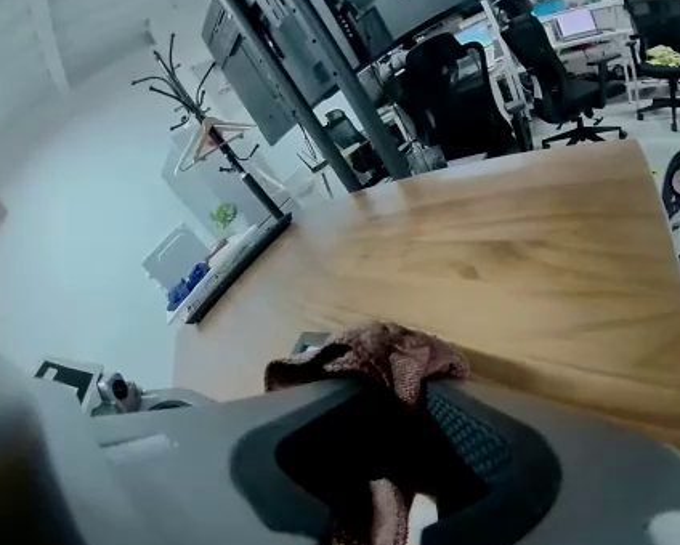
[request] Check which of the cloth @ x=366, y=361 and pixel x=305, y=60 is farther from the camera.
A: the cloth @ x=366, y=361 B: pixel x=305, y=60
[reply] B
[request] Camera distance of pixel x=533, y=100?
A: 102 cm B: 196 cm C: 54 cm D: 375 cm
[reply] A
[request] Between pixel x=334, y=314 and pixel x=190, y=273, which is nearer the lens?
A: pixel x=190, y=273 B: pixel x=334, y=314
[reply] B
[request] Would you say pixel x=307, y=90 or pixel x=445, y=220 is farther from the camera?
A: pixel x=307, y=90 B: pixel x=445, y=220
[reply] A
